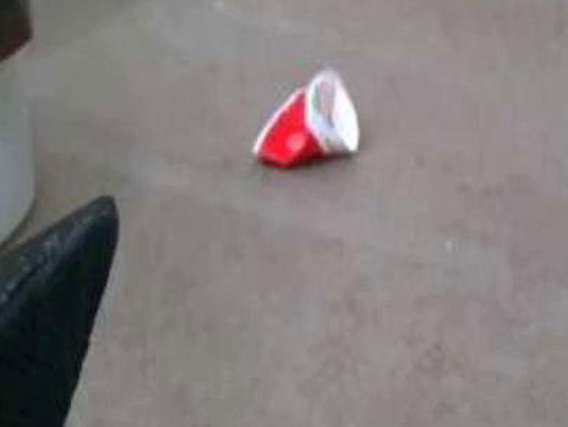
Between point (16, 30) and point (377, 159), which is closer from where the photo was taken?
point (16, 30)

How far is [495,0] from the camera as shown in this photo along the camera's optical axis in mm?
1366

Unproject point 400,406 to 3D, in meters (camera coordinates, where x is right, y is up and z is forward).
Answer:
(0.103, -0.127, 0.597)

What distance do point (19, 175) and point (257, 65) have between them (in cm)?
44.7

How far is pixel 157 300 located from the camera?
27.53 inches

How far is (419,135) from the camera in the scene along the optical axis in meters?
0.958

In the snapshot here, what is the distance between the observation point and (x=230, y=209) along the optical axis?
0.821 metres

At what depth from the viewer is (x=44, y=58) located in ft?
3.615

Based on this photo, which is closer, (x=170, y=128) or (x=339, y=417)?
(x=339, y=417)

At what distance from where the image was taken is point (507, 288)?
71.7 cm

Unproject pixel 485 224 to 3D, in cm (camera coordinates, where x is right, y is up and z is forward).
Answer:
(24.1, -1.0, 80.3)

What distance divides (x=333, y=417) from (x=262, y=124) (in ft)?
1.491

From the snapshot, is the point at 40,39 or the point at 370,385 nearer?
the point at 370,385

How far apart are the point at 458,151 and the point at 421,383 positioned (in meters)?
0.377

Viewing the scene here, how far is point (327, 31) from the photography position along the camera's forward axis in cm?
122.2

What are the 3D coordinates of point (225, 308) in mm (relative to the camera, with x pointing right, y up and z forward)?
(-55, -70, 693)

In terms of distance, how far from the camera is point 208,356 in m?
0.642

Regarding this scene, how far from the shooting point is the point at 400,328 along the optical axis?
669mm

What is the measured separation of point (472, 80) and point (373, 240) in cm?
41.9

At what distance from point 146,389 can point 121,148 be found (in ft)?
1.187

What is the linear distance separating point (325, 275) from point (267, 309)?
2.95 inches
